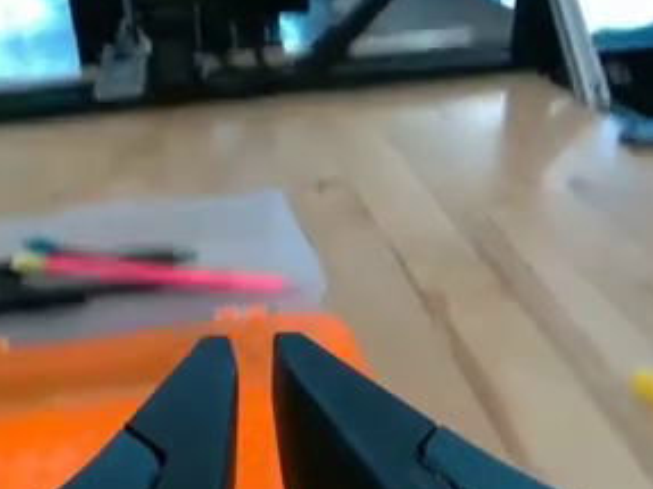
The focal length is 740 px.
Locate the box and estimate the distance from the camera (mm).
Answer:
(117, 276), 400 mm

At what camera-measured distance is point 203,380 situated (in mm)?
87

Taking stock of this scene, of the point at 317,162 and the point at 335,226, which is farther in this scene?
the point at 317,162

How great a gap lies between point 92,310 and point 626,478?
0.252 m

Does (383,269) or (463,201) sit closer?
(383,269)

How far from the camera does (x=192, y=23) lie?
0.709 metres

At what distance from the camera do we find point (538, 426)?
0.337 metres

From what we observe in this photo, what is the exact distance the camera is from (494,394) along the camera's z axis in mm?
354

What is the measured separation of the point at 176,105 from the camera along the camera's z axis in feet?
2.391

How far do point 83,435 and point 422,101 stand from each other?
1.613 ft

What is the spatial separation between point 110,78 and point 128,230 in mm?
358

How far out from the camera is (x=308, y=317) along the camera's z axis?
35.4cm

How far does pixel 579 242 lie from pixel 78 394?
308 mm

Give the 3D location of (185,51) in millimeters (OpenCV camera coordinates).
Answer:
(-141, -193, 719)

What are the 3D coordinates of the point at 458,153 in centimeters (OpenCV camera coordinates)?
(9.9, -7.1, 60.5)

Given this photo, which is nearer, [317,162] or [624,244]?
[624,244]

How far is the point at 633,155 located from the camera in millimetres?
590

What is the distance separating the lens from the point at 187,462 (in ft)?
0.218
